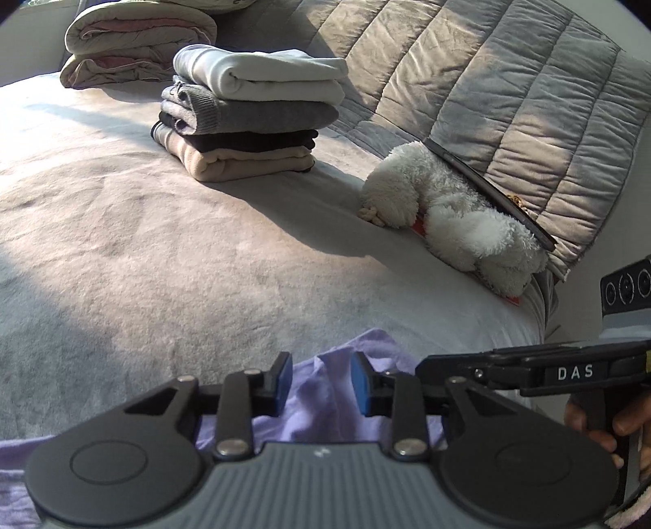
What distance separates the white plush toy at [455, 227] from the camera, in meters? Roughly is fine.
0.36 meters
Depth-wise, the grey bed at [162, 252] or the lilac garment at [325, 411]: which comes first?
the lilac garment
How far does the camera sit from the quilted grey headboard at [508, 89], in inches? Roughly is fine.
17 inches
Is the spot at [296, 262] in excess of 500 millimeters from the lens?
no
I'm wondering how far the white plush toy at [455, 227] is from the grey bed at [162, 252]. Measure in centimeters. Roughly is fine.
34 centimeters
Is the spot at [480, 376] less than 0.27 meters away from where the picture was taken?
yes
